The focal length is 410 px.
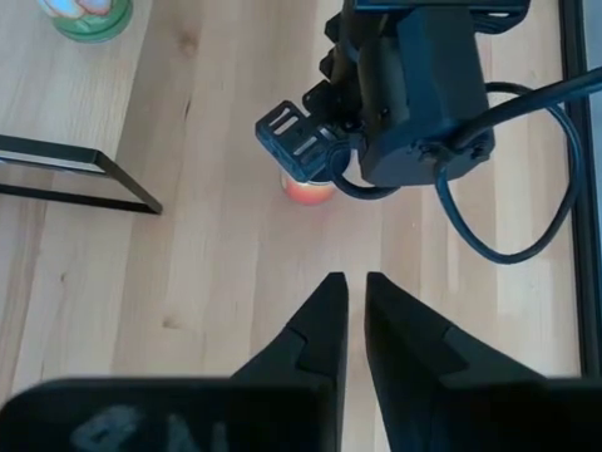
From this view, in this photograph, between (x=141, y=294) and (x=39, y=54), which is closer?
(x=39, y=54)

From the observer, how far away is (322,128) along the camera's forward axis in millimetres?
296

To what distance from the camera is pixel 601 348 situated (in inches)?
18.14

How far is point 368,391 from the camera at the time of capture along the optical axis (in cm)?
44.4

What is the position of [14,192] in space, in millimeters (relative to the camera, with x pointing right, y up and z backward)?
(-318, 37, -452)

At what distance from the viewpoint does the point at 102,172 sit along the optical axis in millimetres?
307

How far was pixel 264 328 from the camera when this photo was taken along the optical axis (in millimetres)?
447

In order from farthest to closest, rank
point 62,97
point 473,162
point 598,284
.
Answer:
point 598,284 > point 62,97 > point 473,162

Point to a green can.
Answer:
(84,13)

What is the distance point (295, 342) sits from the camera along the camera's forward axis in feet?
0.219

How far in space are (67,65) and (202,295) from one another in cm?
25.1

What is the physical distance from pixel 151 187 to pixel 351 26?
312 millimetres

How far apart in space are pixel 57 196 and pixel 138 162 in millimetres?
95

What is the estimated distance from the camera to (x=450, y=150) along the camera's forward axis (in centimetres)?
19.0

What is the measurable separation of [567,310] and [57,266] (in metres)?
0.586

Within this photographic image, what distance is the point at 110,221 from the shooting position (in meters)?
0.455

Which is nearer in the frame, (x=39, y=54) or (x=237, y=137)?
(x=39, y=54)

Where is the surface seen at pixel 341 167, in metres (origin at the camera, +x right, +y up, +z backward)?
(0.031, 0.044, -0.310)
